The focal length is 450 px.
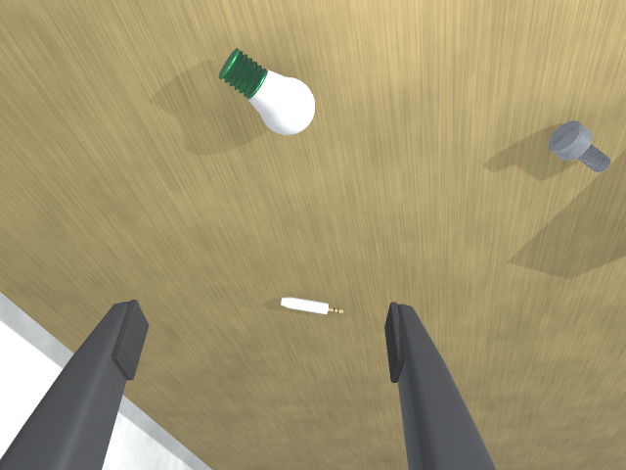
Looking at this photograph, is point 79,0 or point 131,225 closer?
point 79,0

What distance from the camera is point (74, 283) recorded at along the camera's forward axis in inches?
14.41

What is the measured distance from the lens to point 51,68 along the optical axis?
0.23 metres

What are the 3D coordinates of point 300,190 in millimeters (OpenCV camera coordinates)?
(-8, -28, 285)

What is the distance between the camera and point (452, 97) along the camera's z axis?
23.5 centimetres

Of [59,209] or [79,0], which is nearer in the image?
[79,0]

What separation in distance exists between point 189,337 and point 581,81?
0.36 meters

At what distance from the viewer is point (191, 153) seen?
26.7cm

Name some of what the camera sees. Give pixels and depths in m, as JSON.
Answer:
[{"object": "bulb", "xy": [270, 94], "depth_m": 0.212}, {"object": "plug", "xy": [308, 305], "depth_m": 0.366}, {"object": "bolt", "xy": [578, 146], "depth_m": 0.233}]

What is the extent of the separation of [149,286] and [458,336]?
0.27 m

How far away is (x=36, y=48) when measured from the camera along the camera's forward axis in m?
0.22

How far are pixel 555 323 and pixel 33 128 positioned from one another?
0.41m

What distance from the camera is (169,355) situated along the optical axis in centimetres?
45.1

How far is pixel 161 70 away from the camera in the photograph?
0.23 metres

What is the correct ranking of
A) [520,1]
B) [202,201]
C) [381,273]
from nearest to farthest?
[520,1], [202,201], [381,273]

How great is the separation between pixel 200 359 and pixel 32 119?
11.07 inches

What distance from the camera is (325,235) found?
12.41 inches

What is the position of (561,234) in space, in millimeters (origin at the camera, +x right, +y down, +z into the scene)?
(169, 0, 307)
